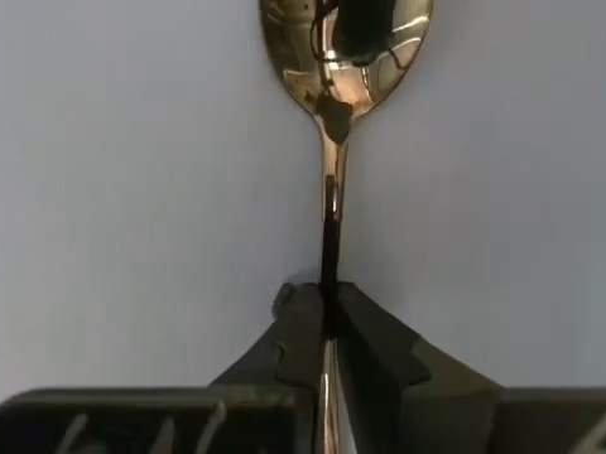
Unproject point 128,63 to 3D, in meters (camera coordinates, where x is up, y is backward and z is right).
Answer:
(0.037, -0.092, -0.040)

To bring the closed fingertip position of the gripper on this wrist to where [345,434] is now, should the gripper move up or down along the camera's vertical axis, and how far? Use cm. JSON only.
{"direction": "down", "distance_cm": 3.5}

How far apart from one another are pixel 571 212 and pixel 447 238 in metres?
0.032

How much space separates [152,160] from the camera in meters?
0.096

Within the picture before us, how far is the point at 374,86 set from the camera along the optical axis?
90mm

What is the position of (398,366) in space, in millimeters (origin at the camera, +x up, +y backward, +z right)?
(-22, -64, 15)

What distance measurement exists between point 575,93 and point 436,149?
1.37 inches

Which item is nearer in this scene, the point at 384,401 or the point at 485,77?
the point at 384,401

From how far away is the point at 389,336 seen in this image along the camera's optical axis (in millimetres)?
75

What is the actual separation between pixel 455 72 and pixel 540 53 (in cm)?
2.0

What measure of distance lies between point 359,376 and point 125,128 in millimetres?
75

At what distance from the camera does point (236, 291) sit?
10.1 cm

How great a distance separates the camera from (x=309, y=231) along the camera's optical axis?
0.329ft

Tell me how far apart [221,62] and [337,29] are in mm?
27

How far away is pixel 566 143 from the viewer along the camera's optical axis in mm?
99

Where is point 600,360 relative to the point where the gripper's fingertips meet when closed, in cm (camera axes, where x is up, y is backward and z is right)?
(-1.6, -0.1, 7.3)

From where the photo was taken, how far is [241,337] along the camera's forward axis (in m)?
0.103

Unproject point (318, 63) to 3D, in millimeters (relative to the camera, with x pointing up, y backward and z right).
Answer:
(36, -89, 3)

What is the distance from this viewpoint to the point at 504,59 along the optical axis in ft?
0.314

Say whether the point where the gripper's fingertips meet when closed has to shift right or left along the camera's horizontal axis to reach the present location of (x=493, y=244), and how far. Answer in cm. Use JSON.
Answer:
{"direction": "right", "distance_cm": 4.0}

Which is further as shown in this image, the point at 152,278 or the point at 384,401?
the point at 152,278

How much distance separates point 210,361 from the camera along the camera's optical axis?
0.103 m

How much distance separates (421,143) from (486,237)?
2.9cm

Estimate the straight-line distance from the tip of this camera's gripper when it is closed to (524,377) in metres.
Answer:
0.056
